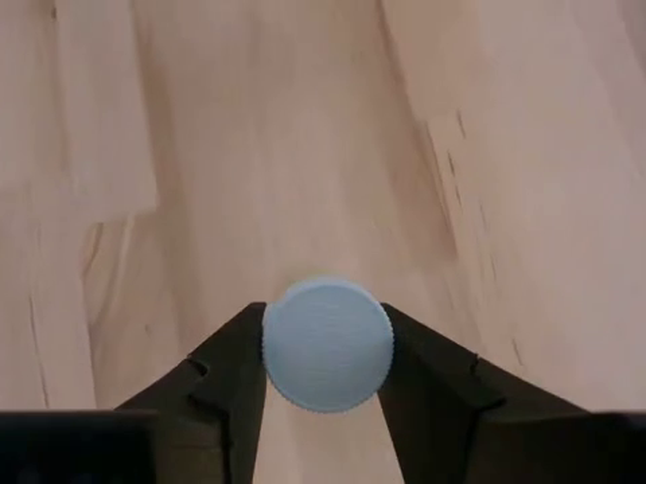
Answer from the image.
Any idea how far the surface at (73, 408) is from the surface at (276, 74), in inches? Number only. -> 7.8
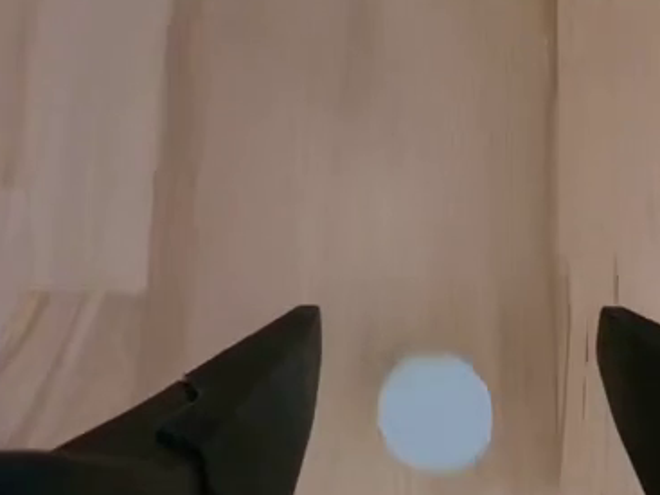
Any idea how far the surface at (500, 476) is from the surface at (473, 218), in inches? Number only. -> 3.4
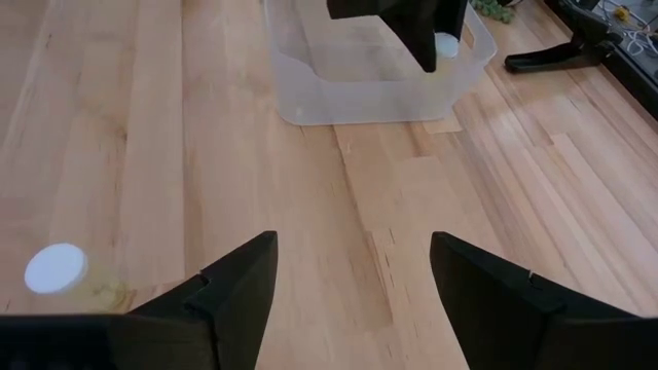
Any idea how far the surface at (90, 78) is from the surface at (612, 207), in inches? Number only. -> 20.3
